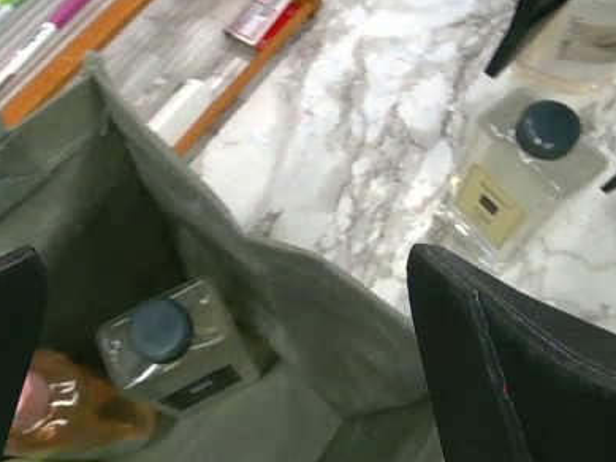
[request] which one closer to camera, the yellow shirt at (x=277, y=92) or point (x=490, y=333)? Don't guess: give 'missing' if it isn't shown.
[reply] missing
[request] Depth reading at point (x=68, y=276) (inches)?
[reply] 12.8
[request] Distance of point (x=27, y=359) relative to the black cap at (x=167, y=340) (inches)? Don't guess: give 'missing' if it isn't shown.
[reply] 7.8
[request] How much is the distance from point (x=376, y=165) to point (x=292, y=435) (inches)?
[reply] 9.5
